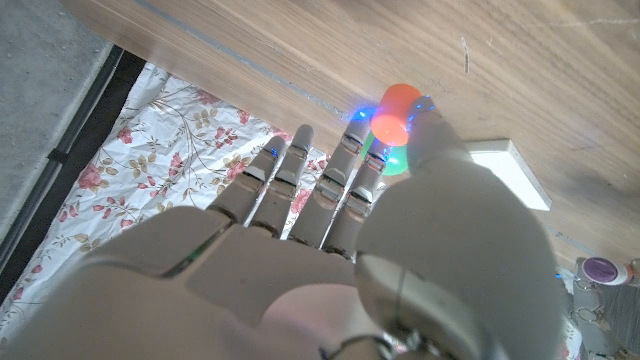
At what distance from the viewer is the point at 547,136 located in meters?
0.228

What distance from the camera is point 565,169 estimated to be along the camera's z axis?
0.265 m

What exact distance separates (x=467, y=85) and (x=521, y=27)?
0.062 meters

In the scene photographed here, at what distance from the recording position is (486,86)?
0.202 meters

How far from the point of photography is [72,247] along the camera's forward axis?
0.500m

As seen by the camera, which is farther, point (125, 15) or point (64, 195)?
point (64, 195)

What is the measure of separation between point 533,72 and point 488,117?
66 millimetres

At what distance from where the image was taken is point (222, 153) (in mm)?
566

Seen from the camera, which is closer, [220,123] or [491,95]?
[491,95]

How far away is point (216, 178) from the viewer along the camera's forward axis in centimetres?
56.3

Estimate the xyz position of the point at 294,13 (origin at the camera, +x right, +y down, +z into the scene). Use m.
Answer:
(-0.028, -0.155, 0.215)

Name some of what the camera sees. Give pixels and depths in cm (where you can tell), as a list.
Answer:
- cap (395, 112)
- white box (510, 174): 29.5 cm

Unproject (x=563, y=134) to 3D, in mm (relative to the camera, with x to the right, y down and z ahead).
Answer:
(232, -48, 217)

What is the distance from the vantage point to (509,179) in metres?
0.307

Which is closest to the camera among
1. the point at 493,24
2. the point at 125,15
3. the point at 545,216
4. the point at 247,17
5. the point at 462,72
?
the point at 493,24

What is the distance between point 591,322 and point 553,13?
306 millimetres

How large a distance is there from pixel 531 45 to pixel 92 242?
30.89 inches

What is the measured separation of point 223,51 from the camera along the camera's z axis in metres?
0.333
